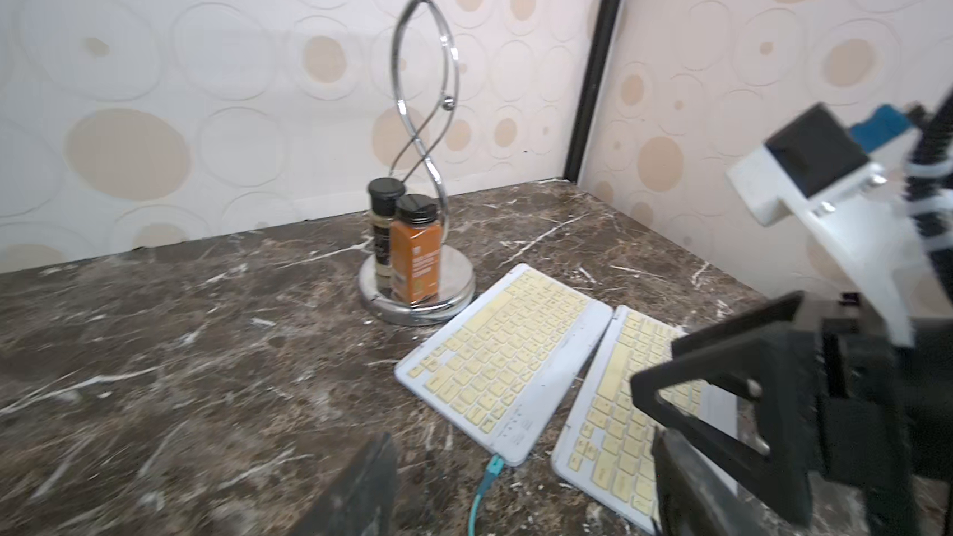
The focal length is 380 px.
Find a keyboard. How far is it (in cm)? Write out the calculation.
Position in the image: (494, 371)
Edge pixels: (452, 319), (567, 390)
Size in the image = sqrt((567 - 452)^2 + (390 - 319)^2) = 135 px
Real size ≈ 14.8 cm
Depth = focal length * real size / size in the image = 380 * 14.8 / 135 = 41.7 cm
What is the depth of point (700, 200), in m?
0.731
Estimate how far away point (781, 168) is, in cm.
16.0
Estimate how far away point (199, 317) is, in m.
0.389
